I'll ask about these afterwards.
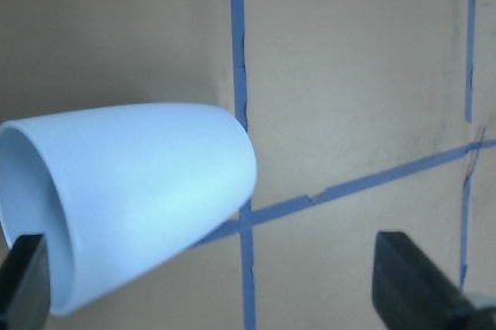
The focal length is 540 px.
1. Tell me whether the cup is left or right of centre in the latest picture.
left
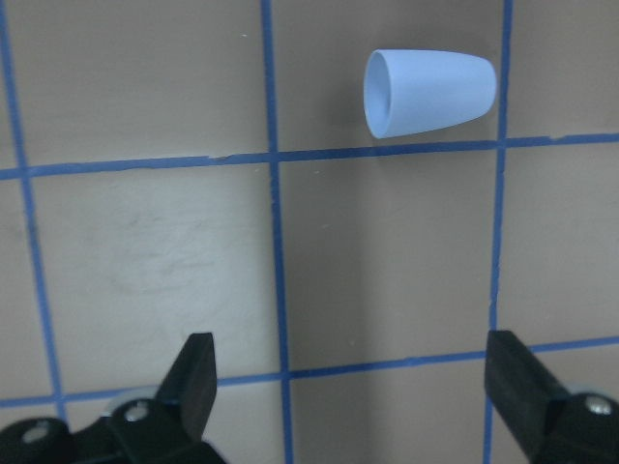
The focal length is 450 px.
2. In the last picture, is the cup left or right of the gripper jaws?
right
